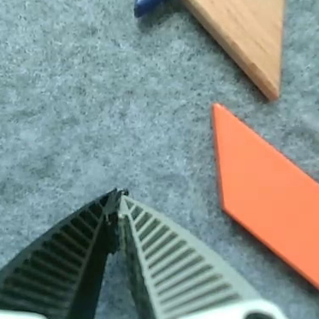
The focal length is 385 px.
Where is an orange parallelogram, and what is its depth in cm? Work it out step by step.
Location: (281, 201)
Edge pixels: (255, 237), (307, 175)
Size in pixels = √((307 - 255)² + (237 - 175)²) = 81 px
Physical size ≈ 2.5 cm
Depth = focal length × physical size / size in pixels = 385 × 2.5 / 81 = 11.9 cm
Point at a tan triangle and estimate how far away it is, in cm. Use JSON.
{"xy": [246, 26], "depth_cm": 12.4}
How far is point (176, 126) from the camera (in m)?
0.132
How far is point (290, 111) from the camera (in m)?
0.131
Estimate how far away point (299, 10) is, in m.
0.132
